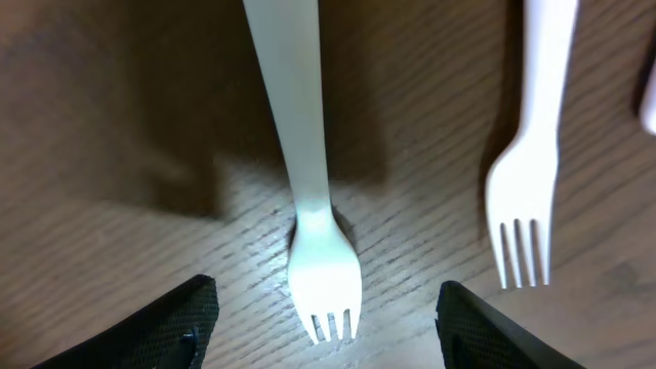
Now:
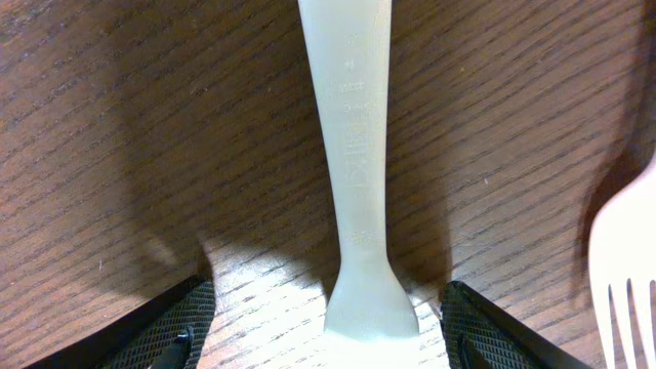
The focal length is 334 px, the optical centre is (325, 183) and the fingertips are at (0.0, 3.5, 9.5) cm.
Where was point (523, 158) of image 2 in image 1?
[432, 132]
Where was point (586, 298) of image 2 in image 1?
[488, 240]
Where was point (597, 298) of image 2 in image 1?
[494, 239]
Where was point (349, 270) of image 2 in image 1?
[303, 230]
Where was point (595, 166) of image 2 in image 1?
[485, 136]
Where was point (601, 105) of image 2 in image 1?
[485, 89]
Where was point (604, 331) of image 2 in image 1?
[500, 265]
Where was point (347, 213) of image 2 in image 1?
[298, 181]
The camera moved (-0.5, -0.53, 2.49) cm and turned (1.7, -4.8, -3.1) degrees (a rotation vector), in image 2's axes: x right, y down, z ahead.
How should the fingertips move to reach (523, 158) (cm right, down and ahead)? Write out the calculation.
Same point in image 1: (432, 132)
Lens distortion: small
Corrected for the turn = (432, 132) rotated by (-1.7, 4.8, 3.1) degrees = (466, 147)
Disparity in x = 466 - 523 = -57 px
Pixels from centre = 466 - 325 = 141 px
Depth = (focal length · move right - pixels from centre · move ahead) / disparity = (334 · (-0.5) - 141 · 2.49) / (-57) = (-167 - 351.09) / (-57) = -518.09 / (-57) = 9.1 cm
Right of the camera = (x - centre x) · depth / focal length = (523 - 325) · 9.1 / 334 = 5.4 cm
Down from the camera = (y - centre y) · depth / focal length = (158 - 183) · 9.1 / 334 = -0.7 cm
From the fingertips = (right, down, depth) - fingertips = (5.4, -0.7, 9.1) - (0.0, 3.5, 9.5) = (5.4, -4.2, -0.4) cm
Would the fingertips close on that exact spot? no
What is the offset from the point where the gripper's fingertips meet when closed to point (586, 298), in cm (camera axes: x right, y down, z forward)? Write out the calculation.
Same point in image 1: (488, 240)
Lens distortion: small
Corrected for the turn = (488, 240) rotated by (-1.7, 4.8, 3.1) degrees = (521, 263)
Disparity in x = 521 - 586 = -65 px
Pixels from centre = 521 - 325 = 196 px
Depth = (focal length · move right - pixels from centre · move ahead) / disparity = (334 · (-0.5) - 196 · 2.49) / (-65) = (-167 - 488.04) / (-65) = -655.04 / (-65) = 10.1 cm
Right of the camera = (x - centre x) · depth / focal length = (586 - 325) · 10.1 / 334 = 7.9 cm
Down from the camera = (y - centre y) · depth / focal length = (298 - 183) · 10.1 / 334 = 3.5 cm
From the fingertips = (right, down, depth) - fingertips = (7.9, 3.5, 10.1) - (0.0, 3.5, 9.5) = (7.9, 0.0, 0.6) cm
Would the fingertips close on that exact spot? no
